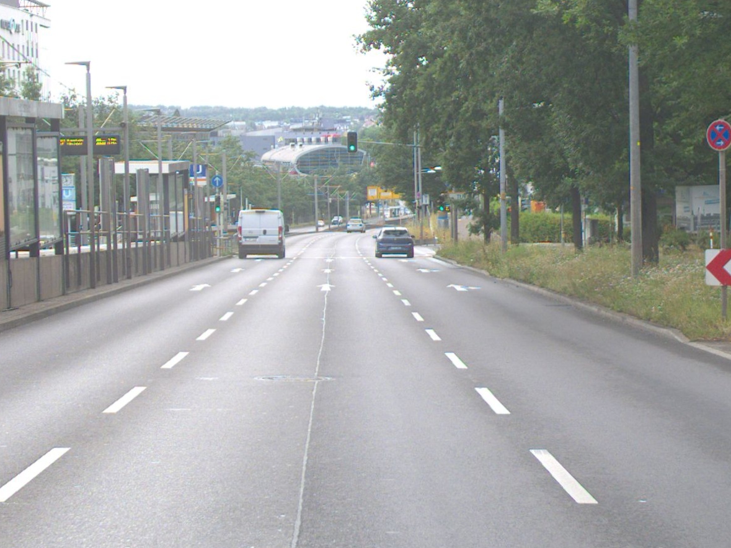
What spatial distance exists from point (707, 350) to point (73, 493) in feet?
50.8

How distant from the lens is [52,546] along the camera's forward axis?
10.3 meters

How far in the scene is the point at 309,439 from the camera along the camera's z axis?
51.5ft

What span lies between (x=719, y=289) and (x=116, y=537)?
2183 cm

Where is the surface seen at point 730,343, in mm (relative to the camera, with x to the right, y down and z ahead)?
(4740, 900, 27658)

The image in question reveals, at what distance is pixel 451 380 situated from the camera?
21.5 metres

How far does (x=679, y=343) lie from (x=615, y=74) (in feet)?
47.7

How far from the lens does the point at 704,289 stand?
30.3 metres

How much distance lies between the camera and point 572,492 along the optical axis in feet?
41.2

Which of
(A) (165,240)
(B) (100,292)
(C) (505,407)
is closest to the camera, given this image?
(C) (505,407)

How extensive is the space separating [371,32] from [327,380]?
174 feet

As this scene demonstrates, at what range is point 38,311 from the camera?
3416 cm

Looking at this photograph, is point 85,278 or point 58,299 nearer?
point 58,299

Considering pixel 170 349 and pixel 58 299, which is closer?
pixel 170 349

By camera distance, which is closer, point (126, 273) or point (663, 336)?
point (663, 336)

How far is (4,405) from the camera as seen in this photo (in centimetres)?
1853

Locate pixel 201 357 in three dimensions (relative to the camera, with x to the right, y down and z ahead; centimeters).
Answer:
(-196, 100, 2538)

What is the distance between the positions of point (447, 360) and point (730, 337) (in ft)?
17.7

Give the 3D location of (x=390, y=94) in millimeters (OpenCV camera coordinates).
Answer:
(882, -6196, 73664)

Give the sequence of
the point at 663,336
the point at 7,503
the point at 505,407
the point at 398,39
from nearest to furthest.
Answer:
the point at 7,503 < the point at 505,407 < the point at 663,336 < the point at 398,39

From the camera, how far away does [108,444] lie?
49.6 feet

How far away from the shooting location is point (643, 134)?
135 feet

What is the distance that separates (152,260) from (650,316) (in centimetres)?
2650
